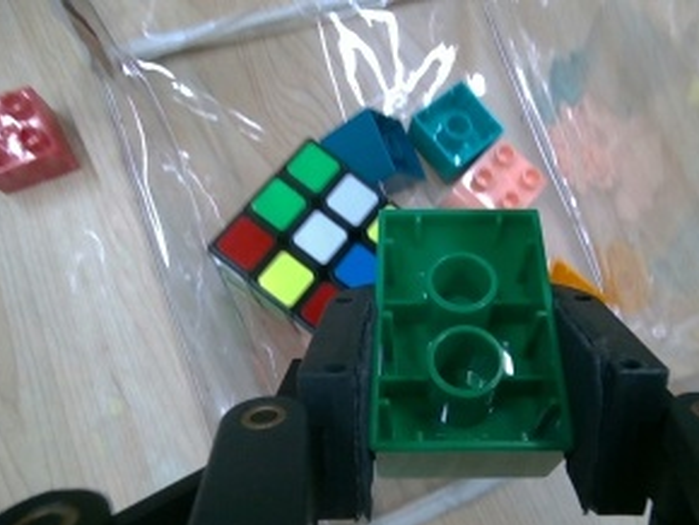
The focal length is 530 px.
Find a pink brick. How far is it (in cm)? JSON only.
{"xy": [497, 181], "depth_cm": 24.3}
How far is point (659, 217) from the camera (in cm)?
27.8
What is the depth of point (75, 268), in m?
0.22
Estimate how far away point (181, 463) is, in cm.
21.6
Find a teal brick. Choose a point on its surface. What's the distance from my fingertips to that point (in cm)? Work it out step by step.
Where the fingertips would meet: pixel (457, 320), depth: about 11.2 cm
Teal brick: pixel (456, 128), depth: about 24.5 cm
Forward = object depth - fingertip depth = 24.5 - 11.2 = 13.3 cm
Right of the fingertips: about 1.0 cm
Down from the fingertips: about -8.2 cm
Distance = sqrt(forward^2 + right^2 + down^2) = sqrt(13.3^2 + 1.0^2 + (-8.2)^2) = 15.7 cm
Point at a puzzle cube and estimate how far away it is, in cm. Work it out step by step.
Pixel: (300, 242)
Opposite edges: (262, 295), (364, 183)
Size in the image = sqrt((364 - 262)^2 + (295 - 183)^2) = 151 px
True size: about 5.4 cm
Depth = focal length * true size / size in the image = 530 * 5.4 / 151 = 19.0 cm
